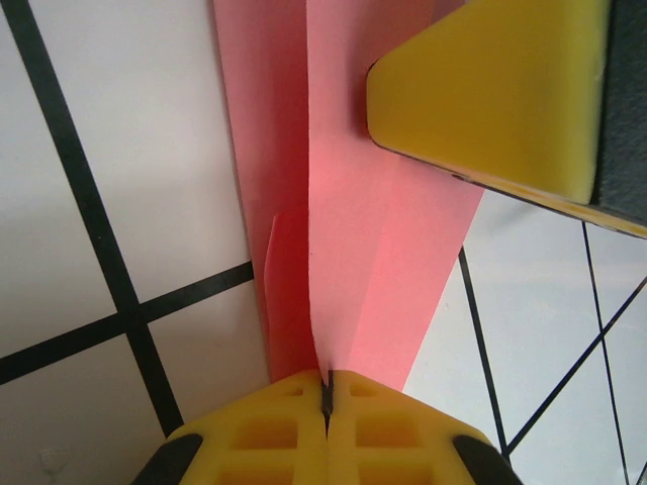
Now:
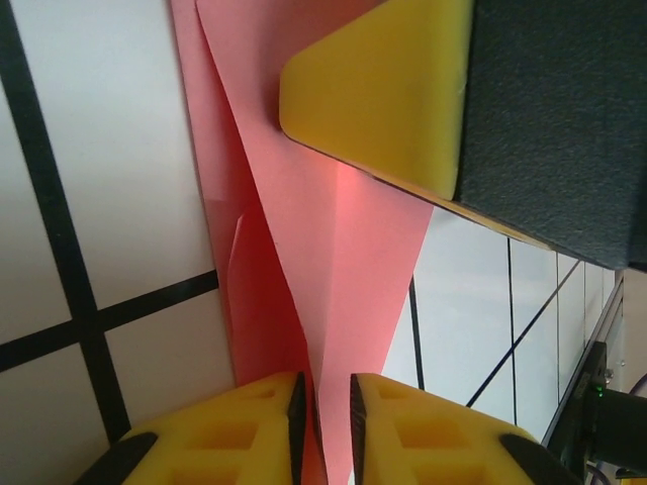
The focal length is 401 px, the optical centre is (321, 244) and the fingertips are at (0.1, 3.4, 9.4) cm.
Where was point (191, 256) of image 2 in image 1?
[227, 251]
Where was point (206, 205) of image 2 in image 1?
[244, 205]
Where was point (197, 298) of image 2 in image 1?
[231, 290]
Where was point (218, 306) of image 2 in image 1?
[253, 299]
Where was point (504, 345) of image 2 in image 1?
[591, 331]
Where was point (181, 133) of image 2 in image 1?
[221, 141]
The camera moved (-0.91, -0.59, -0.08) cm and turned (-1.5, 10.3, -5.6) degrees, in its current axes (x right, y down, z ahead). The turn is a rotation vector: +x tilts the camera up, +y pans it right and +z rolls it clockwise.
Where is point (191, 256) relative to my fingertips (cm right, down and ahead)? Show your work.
Match in image 1: (227, 251)
Lens distortion: small
Without the rotation = (227, 251) rotated by (1.5, -10.3, 5.6) degrees = (147, 227)
Disparity in x = 147 - 191 = -44 px
Pixels from centre = 147 - 321 = -174 px
Depth = (focal length · move right - pixels from centre · move ahead) / disparity = (401 · (-0.91) - (-174) · (-0.08)) / (-44) = (-364.91 - 13.92) / (-44) = -378.83 / (-44) = 8.6 cm
Right of the camera = (x - centre x) · depth / focal length = (191 - 321) · 8.6 / 401 = -2.8 cm
Down from the camera = (y - centre y) · depth / focal length = (256 - 244) · 8.6 / 401 = 0.3 cm
From the fingertips = (right, down, depth) - fingertips = (-2.8, 0.3, 8.6) - (0.1, 3.4, 9.4) = (-2.9, -3.1, -0.8) cm
Is that point where the fingertips would close? no
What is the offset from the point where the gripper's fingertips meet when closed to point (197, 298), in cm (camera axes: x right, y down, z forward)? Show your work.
Match in image 1: (231, 290)
Lens distortion: small
Without the rotation = (231, 290) rotated by (1.5, -10.3, 5.6) degrees = (148, 269)
Disparity in x = 148 - 197 = -49 px
Pixels from centre = 148 - 321 = -173 px
Depth = (focal length · move right - pixels from centre · move ahead) / disparity = (401 · (-0.91) - (-173) · (-0.08)) / (-49) = (-364.91 - 13.84) / (-49) = -378.75 / (-49) = 7.7 cm
Right of the camera = (x - centre x) · depth / focal length = (197 - 321) · 7.7 / 401 = -2.4 cm
Down from the camera = (y - centre y) · depth / focal length = (298 - 244) · 7.7 / 401 = 1.0 cm
From the fingertips = (right, down, depth) - fingertips = (-2.4, 1.0, 7.7) - (0.1, 3.4, 9.4) = (-2.5, -2.4, -1.7) cm
Is that point where the fingertips would close? no
